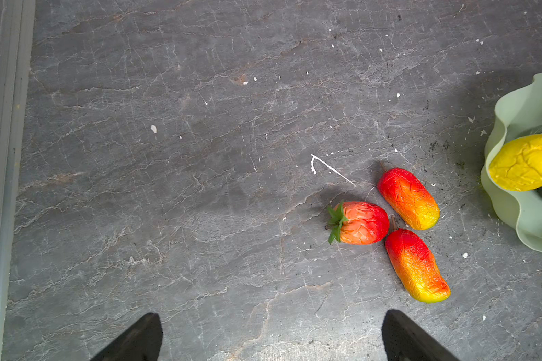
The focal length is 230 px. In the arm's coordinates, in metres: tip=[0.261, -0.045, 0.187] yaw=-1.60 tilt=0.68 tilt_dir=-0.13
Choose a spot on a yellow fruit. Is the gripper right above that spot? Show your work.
Yellow fruit: at (533, 161)
Where the gripper would land: (259, 278)
Offset right in the picture ≈ 0.317 m
Offset up in the picture ≈ 0.120 m
Picture right, in the arm's axes = (cos(yaw), sin(yaw)) = (cos(-1.60), sin(-1.60)) = (-0.029, -1.000)
Picture up, in the arm's axes = (-sin(yaw), cos(yaw)) = (1.000, -0.029)
Move = offset right × picture right + offset up × picture up = 0.317 × (-0.029, -1.000) + 0.120 × (1.000, -0.029) = (0.111, -0.320) m
New position = tip + move = (0.261, -0.045) + (0.111, -0.320) = (0.372, -0.365) m
Distance to move = √(0.111² + (-0.320)²) = 0.339 m
Lined up (within 0.02 m)? 0.339 ≥ 0.02, so no
